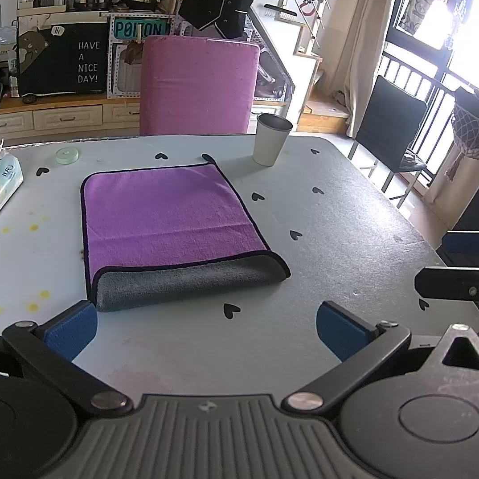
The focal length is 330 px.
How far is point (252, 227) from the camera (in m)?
0.589
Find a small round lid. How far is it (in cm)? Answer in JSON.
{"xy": [67, 155], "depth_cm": 65.9}
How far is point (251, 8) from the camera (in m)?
1.861
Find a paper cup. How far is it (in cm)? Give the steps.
Pixel: (273, 129)
Edges: (256, 133), (282, 146)
Size in the image = sqrt((282 - 256)^2 + (146 - 133)^2) = 29 px
True size ≈ 6.6 cm
Depth = focal length * true size / size in the image = 330 * 6.6 / 29 = 75.1 cm
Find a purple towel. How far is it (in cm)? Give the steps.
Pixel: (171, 217)
Edges: (84, 242), (257, 228)
Size in the image = sqrt((257 - 84)^2 + (242 - 228)^2) = 174 px
True size ≈ 29.6 cm
Depth = focal length * true size / size in the image = 330 * 29.6 / 174 = 56.1 cm
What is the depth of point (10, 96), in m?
1.934
